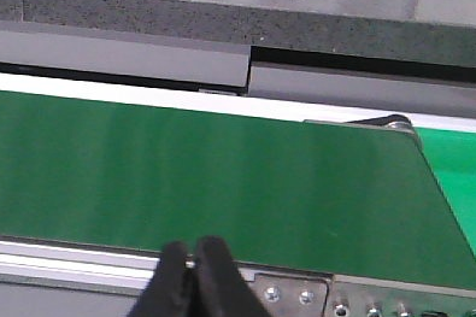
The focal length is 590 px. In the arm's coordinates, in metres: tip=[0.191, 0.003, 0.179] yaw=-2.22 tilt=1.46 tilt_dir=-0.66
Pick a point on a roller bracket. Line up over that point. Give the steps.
Roller bracket: pixel (386, 307)
Going straight down, the gripper lands: below the image
Gap right in the image ≈ 0.089 m
Gap up in the image ≈ 0.114 m
Image right, in the arm's axes = (cos(yaw), sin(yaw)) = (cos(-2.22), sin(-2.22)) = (-0.605, -0.797)
Image up, in the arm's axes = (-sin(yaw), cos(yaw)) = (0.797, -0.605)
Move = gap right * image right + gap up * image up = 0.089 * (-0.605, -0.797) + 0.114 * (0.797, -0.605) = (0.037, -0.140) m
Goal = tip + move = (0.191, 0.003) + (0.037, -0.140) = (0.228, -0.137) m
Distance to move = sqrt(0.037^2 + (-0.140)^2) = 0.145 m
Lined up to begin with (within 0.02 m)? 0.145 >= 0.02, so no
